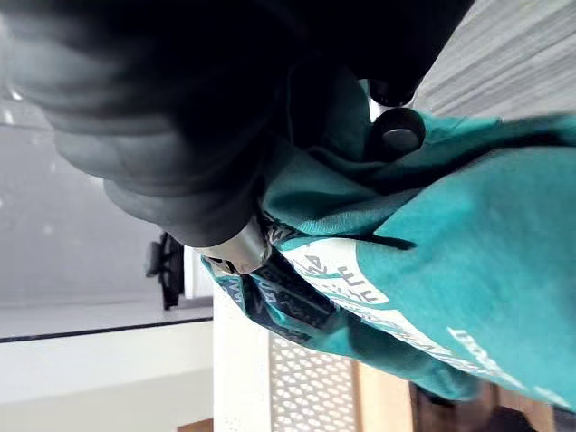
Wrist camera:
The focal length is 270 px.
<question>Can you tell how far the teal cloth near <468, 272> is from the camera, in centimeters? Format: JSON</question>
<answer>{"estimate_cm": 5.8}</answer>
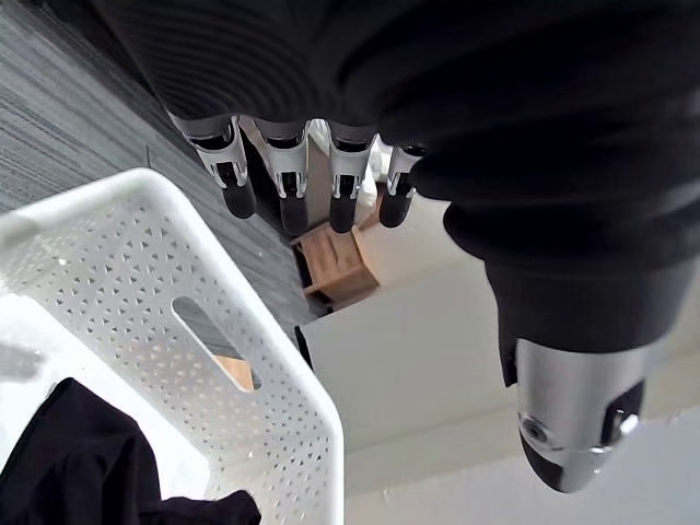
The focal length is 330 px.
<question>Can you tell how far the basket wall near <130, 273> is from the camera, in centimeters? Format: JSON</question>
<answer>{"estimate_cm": 26.1}</answer>
